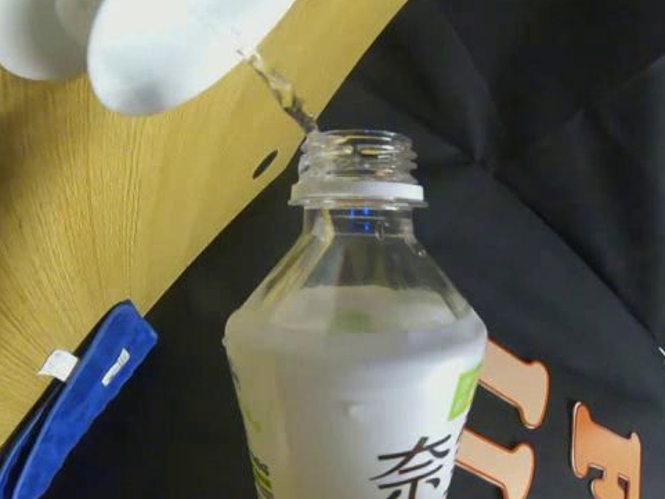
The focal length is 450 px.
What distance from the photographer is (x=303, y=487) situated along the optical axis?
8.1cm

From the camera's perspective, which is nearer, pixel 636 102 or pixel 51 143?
pixel 51 143

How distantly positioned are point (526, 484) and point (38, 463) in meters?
0.712

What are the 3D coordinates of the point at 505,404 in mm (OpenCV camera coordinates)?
(294, 290, 666)

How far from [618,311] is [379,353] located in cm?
116.1

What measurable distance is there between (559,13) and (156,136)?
908 millimetres

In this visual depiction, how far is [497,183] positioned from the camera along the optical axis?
92.1cm

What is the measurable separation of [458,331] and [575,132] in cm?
89.4

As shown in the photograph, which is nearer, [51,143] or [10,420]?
[51,143]

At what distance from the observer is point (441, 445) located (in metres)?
0.081

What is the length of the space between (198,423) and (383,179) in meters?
0.511

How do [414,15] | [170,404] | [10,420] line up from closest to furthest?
[10,420] < [170,404] < [414,15]

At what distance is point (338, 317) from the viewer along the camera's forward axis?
8.1cm

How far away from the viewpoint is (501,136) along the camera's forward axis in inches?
32.94

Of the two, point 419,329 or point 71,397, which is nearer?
point 419,329

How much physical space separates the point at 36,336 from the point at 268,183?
499 mm

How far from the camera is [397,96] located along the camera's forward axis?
783 millimetres

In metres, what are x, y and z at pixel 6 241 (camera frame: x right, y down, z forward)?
(-0.157, -0.011, 0.172)

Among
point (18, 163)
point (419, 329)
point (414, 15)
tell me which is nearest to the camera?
point (419, 329)

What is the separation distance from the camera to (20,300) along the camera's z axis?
0.712 ft

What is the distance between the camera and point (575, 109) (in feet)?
2.528

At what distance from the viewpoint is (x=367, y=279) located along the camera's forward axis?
0.088m

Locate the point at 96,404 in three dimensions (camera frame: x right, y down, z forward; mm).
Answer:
(-265, 184, 413)
